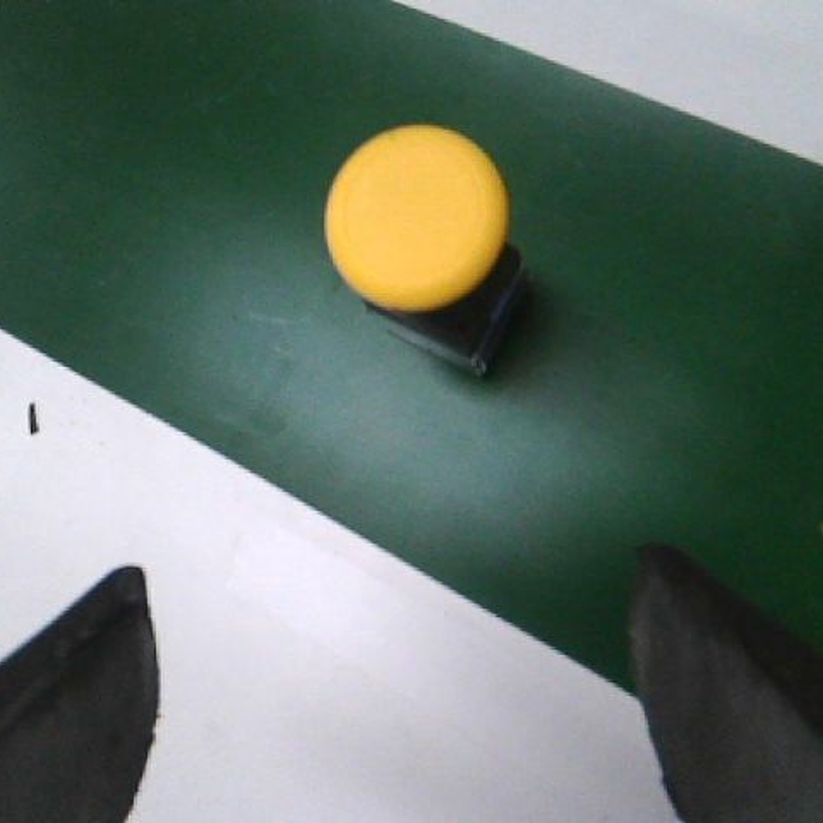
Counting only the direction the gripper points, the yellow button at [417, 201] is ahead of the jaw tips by 0.060 meters.
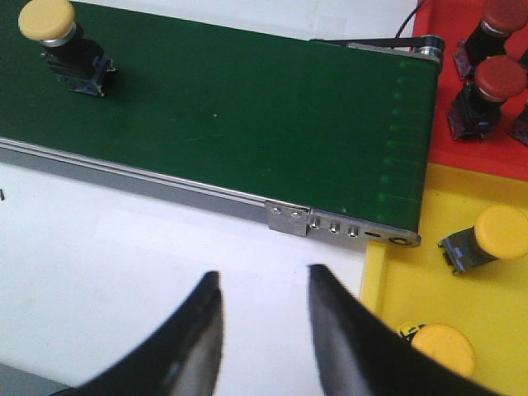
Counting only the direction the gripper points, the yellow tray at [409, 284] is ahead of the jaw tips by 0.192 meters.
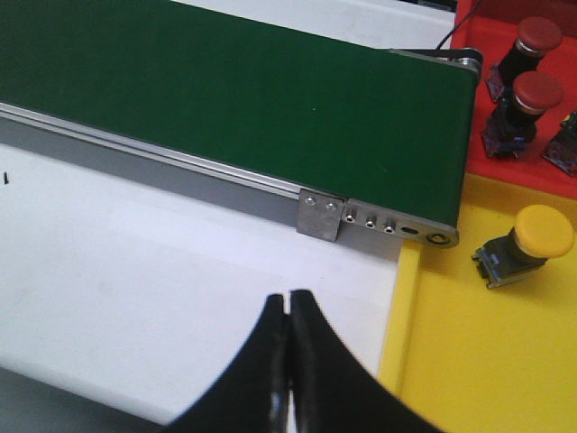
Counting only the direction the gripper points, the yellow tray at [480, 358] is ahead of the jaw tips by 0.170 meters.
